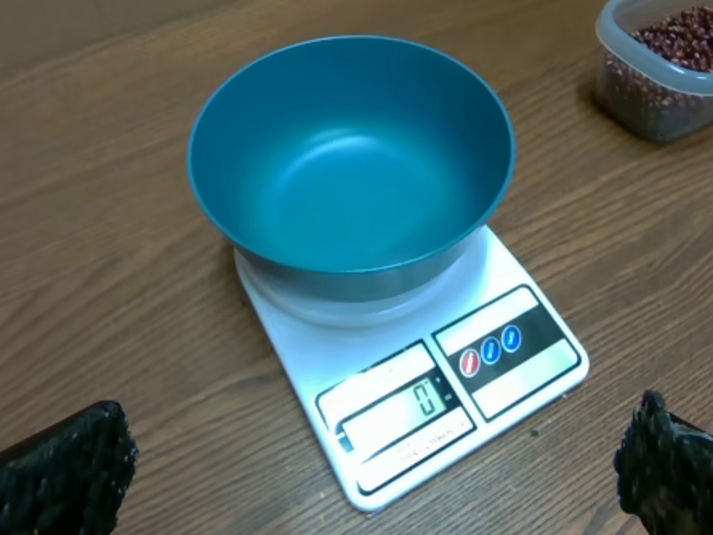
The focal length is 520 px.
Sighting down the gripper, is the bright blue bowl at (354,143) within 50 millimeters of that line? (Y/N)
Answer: Y
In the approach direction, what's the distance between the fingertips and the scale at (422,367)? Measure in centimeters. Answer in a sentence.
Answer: The approach-axis offset between the TCP and the scale at (422,367) is 15.8 centimeters.
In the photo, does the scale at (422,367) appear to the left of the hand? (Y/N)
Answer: N
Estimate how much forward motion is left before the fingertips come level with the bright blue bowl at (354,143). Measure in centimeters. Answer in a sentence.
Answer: The forward offset of the bright blue bowl at (354,143) from the gripper's fingertips along the tool axis is 27.3 centimeters.
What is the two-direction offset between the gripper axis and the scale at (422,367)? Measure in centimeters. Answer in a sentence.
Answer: The gripper should go 2.0 centimeters to the right and 11.3 centimeters down.
